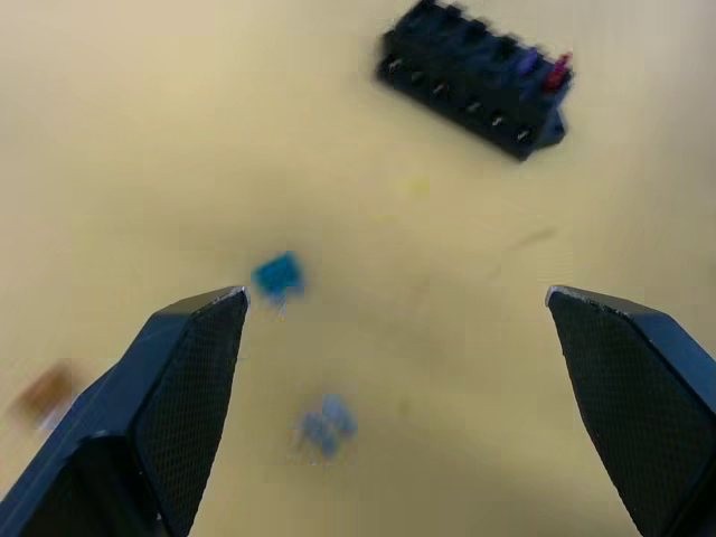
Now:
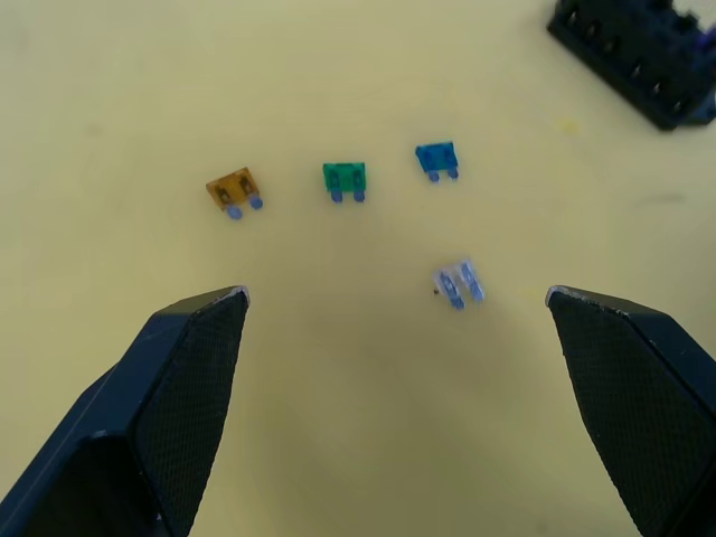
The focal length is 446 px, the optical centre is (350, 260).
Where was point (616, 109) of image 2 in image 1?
[465, 150]
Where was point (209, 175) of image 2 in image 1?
out of view
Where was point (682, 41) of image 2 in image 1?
[508, 69]
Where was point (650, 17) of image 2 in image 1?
[469, 50]
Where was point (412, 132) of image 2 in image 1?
[244, 254]
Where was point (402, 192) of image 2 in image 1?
hidden
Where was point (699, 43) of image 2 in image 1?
[524, 66]
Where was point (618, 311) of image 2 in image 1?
on the gripper
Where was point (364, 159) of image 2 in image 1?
hidden
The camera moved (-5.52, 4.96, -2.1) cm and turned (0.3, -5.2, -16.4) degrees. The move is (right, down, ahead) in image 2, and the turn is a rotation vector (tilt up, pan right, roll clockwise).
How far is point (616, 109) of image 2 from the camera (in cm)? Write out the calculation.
Match in image 1: (465, 150)
Lens distortion: too large to triangulate
Depth by eye ≈ 24.0 cm
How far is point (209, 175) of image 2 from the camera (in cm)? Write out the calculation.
Match in image 1: out of view, so can't triangulate
Depth by eye ≈ 18.8 cm
